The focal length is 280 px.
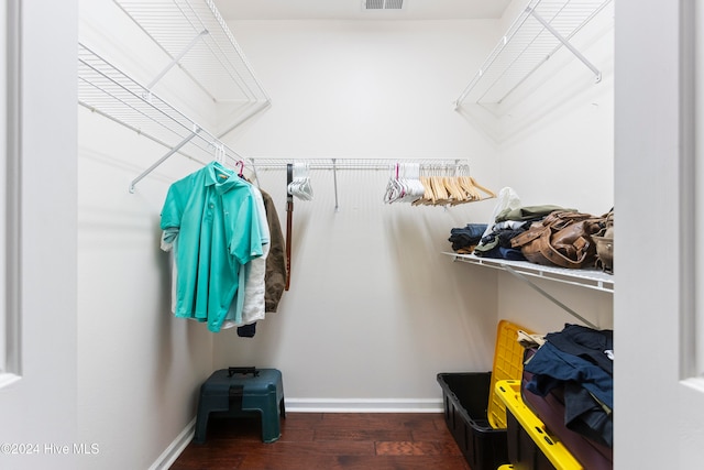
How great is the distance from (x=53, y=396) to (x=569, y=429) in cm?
123

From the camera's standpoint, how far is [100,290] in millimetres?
1099

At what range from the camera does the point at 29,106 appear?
414mm

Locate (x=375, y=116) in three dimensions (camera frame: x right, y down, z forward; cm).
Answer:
(17, -88, 206)

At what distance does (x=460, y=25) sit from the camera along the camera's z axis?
2033 mm

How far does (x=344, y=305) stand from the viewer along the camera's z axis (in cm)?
203

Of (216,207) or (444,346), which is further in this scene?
(444,346)

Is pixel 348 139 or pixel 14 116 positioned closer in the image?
pixel 14 116

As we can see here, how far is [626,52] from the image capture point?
470 millimetres

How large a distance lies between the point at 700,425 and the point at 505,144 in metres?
1.96

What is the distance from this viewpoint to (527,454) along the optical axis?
41.4 inches

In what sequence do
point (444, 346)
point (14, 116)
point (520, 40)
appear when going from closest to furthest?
point (14, 116) < point (520, 40) < point (444, 346)

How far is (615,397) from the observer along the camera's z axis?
501 millimetres

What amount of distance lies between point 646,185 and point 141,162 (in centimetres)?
170

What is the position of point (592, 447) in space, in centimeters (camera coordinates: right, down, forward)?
(67, 59, 78)

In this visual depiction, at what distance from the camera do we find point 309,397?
1.99 metres

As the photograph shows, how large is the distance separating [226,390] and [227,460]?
344 millimetres

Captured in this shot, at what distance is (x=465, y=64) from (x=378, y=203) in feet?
3.92

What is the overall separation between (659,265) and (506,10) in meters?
2.32

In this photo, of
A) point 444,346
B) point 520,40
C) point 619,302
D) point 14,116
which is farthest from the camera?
point 444,346

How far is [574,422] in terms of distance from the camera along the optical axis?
767 millimetres

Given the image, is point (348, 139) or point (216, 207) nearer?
point (216, 207)

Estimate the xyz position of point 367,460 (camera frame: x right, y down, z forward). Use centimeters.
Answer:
(9, 122, 151)
